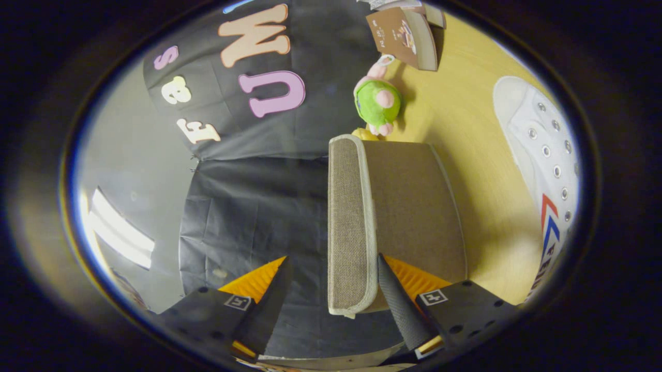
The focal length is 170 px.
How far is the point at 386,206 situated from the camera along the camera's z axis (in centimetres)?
18.9

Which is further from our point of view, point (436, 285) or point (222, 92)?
point (222, 92)

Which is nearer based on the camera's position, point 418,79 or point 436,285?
point 436,285

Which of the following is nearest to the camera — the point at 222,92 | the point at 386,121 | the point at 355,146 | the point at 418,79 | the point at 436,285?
the point at 436,285

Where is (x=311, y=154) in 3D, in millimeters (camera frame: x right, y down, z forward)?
(-151, -273, 1034)

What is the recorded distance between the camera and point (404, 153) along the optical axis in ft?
0.78

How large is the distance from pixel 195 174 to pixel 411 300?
155.1 centimetres

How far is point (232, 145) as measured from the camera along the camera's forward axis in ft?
3.19

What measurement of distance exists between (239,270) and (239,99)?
3.399 feet

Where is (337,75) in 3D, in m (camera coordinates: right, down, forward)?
(0.012, -0.561, 0.544)

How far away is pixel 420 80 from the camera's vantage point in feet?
0.76

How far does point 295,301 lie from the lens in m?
0.67

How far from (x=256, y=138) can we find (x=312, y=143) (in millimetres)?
359

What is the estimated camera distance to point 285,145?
0.97m

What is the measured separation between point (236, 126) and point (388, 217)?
3.377ft

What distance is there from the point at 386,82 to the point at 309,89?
46.3 cm

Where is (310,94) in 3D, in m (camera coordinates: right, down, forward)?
(-0.112, -0.513, 0.644)

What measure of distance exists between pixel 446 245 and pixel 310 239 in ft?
2.38

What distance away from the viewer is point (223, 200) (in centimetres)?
92.3

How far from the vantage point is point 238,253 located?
0.77m

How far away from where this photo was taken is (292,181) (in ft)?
3.20

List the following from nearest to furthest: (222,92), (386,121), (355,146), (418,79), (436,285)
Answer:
1. (436,285)
2. (355,146)
3. (418,79)
4. (386,121)
5. (222,92)

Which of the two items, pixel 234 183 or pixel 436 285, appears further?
pixel 234 183
